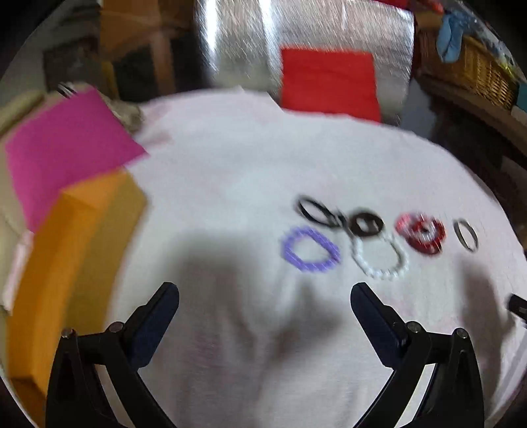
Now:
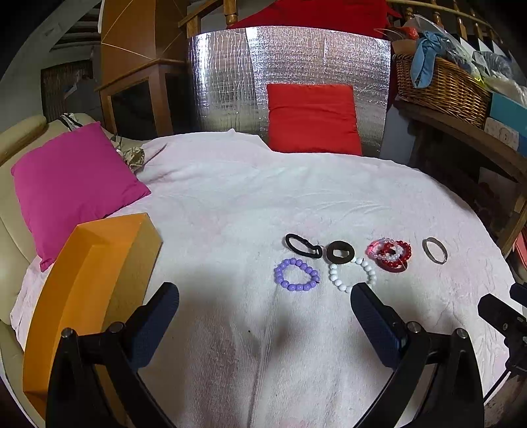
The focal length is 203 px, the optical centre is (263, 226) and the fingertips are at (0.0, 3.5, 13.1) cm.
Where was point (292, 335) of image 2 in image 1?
[301, 326]
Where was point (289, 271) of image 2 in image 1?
[302, 244]
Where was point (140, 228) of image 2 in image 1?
[121, 188]
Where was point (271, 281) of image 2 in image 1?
[277, 255]
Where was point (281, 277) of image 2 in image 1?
[291, 251]
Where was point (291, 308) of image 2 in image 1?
[303, 292]
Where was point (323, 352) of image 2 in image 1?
[340, 344]
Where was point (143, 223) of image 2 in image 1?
[126, 183]
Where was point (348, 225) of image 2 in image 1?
[373, 193]
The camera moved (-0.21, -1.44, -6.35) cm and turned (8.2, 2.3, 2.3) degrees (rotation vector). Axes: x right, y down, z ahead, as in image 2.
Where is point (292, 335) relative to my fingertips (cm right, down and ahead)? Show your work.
Match in image 1: (301, 326)
Lens distortion: too large to triangulate
Depth ≈ 19.7 cm
Right of the camera ≈ 3.2 cm
Down from the camera ≈ 12.0 cm
From the fingertips = (right, down, depth) - fingertips = (3.2, 12.0, 19.7) - (0.0, 3.5, 13.1) = (3.2, 8.5, 6.6) cm
Between the fingers? no
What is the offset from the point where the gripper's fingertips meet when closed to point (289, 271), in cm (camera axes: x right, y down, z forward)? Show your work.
Match in image 1: (302, 244)
Lens distortion: small
With the camera's turn undone = (302, 244) rotated by (-8.2, -2.3, -2.3) degrees = (296, 272)
Disparity in x = 296 - 289 = 7 px, too small to triangulate
Depth ≈ 27.0 cm
Right of the camera ≈ 3.6 cm
Down from the camera ≈ 6.2 cm
From the fingertips = (right, down, depth) - fingertips = (3.6, 6.2, 27.0) - (0.0, 3.5, 13.1) = (3.6, 2.7, 13.9) cm
Between the fingers? no
